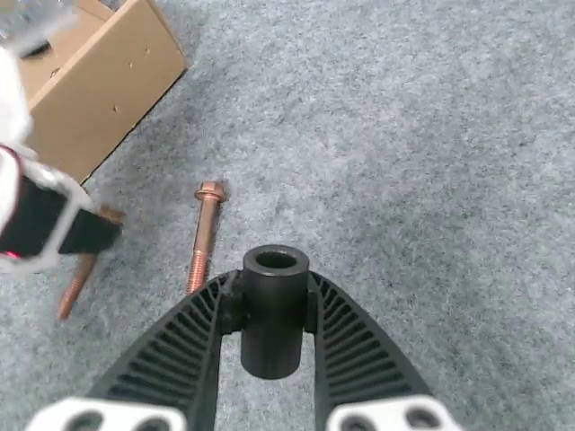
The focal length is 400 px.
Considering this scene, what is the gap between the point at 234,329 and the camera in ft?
0.389

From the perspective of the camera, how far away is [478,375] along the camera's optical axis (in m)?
0.197

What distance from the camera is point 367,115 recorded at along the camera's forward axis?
270mm

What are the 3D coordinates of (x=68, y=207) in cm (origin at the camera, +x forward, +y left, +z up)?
(18.8, 10.5, 0.4)

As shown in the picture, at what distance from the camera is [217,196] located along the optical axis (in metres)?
0.260

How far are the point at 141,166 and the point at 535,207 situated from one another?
0.260m

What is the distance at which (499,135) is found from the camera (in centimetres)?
24.3

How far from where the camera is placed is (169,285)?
0.256 meters

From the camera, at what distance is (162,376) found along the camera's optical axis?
85mm

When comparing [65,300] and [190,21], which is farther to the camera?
[190,21]

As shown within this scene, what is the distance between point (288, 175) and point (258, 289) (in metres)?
0.159

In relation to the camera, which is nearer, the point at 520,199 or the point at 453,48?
the point at 520,199

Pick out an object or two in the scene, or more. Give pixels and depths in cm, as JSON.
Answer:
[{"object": "black sleeve", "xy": [275, 311], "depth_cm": 11.7}]

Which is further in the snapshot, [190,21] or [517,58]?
[190,21]

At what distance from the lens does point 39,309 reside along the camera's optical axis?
0.896 feet

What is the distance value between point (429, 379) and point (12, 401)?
0.251m

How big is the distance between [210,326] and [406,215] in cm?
16.2

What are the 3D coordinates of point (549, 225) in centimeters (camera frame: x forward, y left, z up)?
(21.6, -13.4, -0.5)
